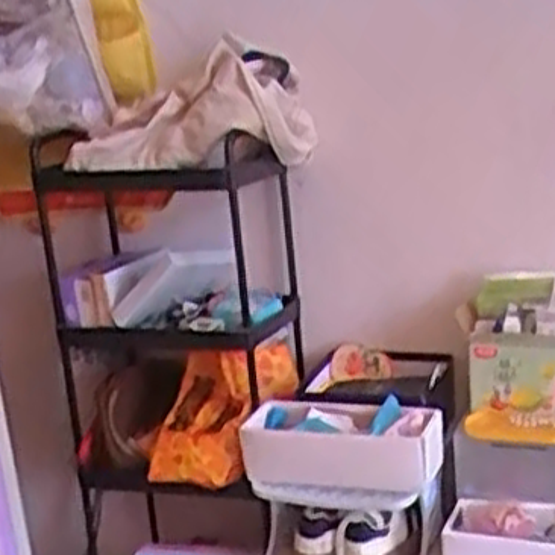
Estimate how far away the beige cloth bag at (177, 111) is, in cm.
145.9
